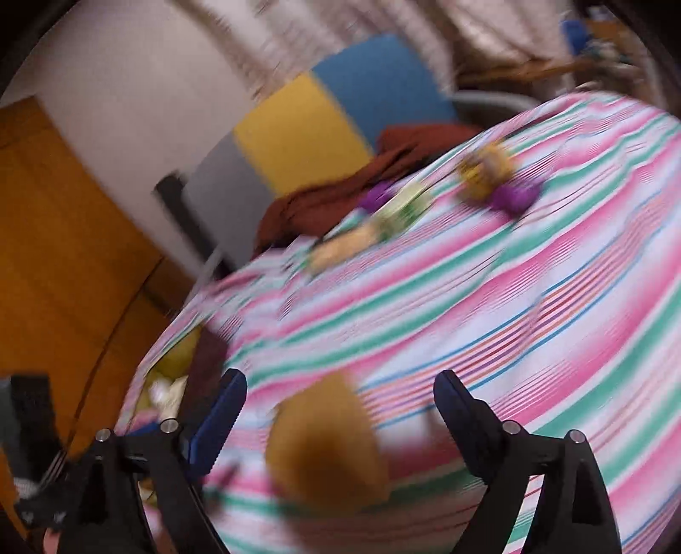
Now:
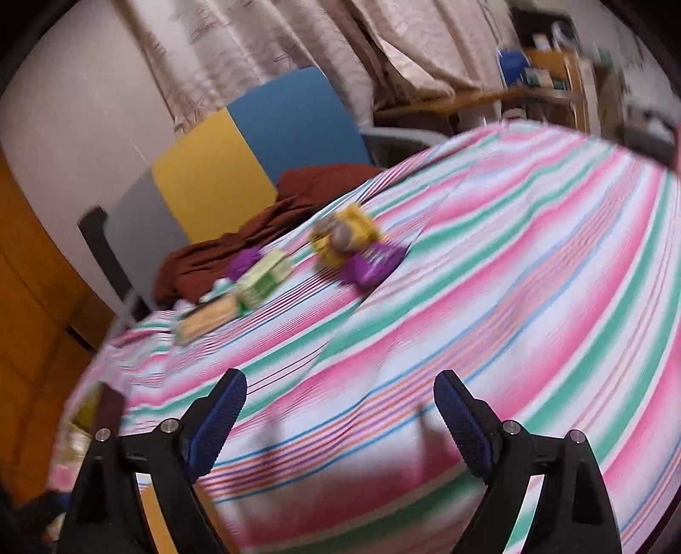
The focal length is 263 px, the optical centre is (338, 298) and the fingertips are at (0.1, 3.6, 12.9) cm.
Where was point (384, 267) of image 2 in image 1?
[528, 197]
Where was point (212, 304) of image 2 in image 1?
[349, 233]
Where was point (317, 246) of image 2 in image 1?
[466, 176]
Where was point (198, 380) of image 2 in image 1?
[335, 306]
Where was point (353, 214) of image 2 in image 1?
[493, 151]
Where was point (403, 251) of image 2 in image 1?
[537, 187]
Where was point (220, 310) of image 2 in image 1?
[360, 238]
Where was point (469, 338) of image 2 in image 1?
[607, 253]
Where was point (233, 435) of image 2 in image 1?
[402, 349]
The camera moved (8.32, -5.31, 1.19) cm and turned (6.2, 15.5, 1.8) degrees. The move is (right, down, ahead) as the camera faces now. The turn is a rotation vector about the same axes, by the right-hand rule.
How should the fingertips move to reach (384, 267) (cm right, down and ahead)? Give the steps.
Same point in image 1: (528, 197)
Lens distortion: too large to triangulate
Depth by eye ~ 22.0 cm
Right of the camera = (x - centre x) * depth / focal length = (384 - 338) * 22.0 / 263 = 3.8 cm
Down from the camera = (y - centre y) * depth / focal length = (267 - 298) * 22.0 / 263 = -2.6 cm
Offset = (right, down, depth) - fingertips = (3.8, -2.6, 22.0) - (0.1, 3.6, 12.9) = (3.7, -6.2, 9.1) cm
Would closing now pinch that exact spot? no
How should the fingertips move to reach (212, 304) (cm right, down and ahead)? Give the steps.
Same point in image 1: (349, 233)
Lens distortion: too large to triangulate
Depth by eye ~ 30.9 cm
Right of the camera ~ -16.2 cm
Down from the camera ~ 0.8 cm
Offset = (right, down, depth) - fingertips = (-16.2, 0.8, 30.9) - (0.1, 3.6, 12.9) = (-16.3, -2.8, 18.0) cm
Would closing now pinch that exact spot? no
